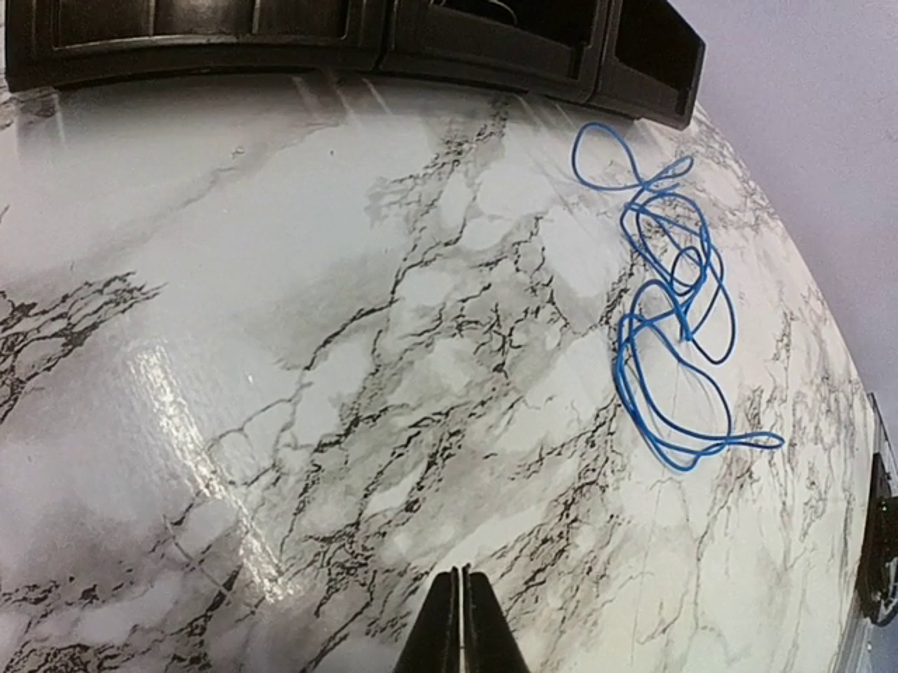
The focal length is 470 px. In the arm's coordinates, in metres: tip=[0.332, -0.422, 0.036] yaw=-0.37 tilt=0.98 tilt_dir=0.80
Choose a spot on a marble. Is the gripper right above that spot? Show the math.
Marble: at (674, 323)
Spot straight below the gripper: (413, 585)
Offset right in the picture ~ 0.137 m
Offset up in the picture ~ 0.111 m
Picture right, in the arm's axes = (cos(yaw), sin(yaw)) = (cos(-0.37), sin(-0.37)) = (0.932, -0.362)
Picture up, in the arm's axes = (-sin(yaw), cos(yaw)) = (0.362, 0.932)
Move = offset right * picture right + offset up * picture up = 0.137 * (0.932, -0.362) + 0.111 * (0.362, 0.932) = (0.168, 0.054) m
Goal = tip + move = (0.332, -0.422) + (0.168, 0.054) = (0.500, -0.368) m
Distance to move = sqrt(0.168**2 + 0.054**2) = 0.176 m
Lined up (within 0.02 m)? 0.176 >= 0.02, so no
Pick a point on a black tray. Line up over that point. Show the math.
Black tray: at (351, 56)
Spot straight below the gripper: (413, 585)
Offset right in the picture ~ -0.043 m
Offset up in the picture ~ 0.155 m
Picture right, in the arm's axes = (cos(yaw), sin(yaw)) = (cos(-0.37), sin(-0.37)) = (0.932, -0.362)
Picture up, in the arm's axes = (-sin(yaw), cos(yaw)) = (0.362, 0.932)
Move = offset right * picture right + offset up * picture up = -0.043 * (0.932, -0.362) + 0.155 * (0.362, 0.932) = (0.016, 0.160) m
Goal = tip + move = (0.332, -0.422) + (0.016, 0.160) = (0.348, -0.262) m
Distance to move = sqrt(0.016**2 + 0.160**2) = 0.161 m
Lined up already (within 0.02 m)? 0.161 >= 0.02, so no
